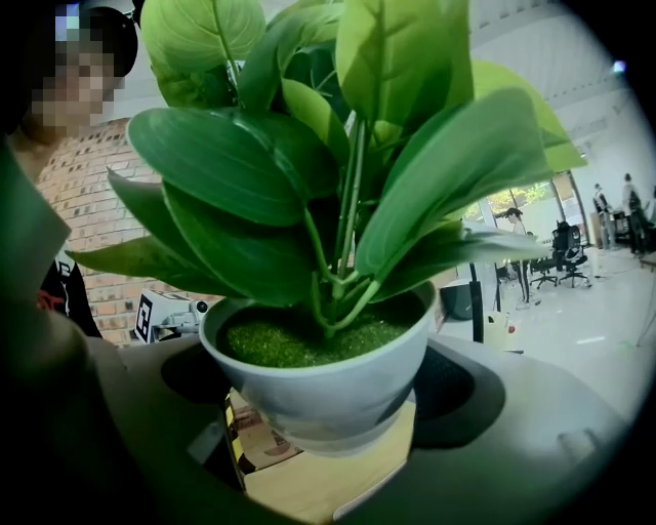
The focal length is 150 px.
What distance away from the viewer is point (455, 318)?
2.026 m
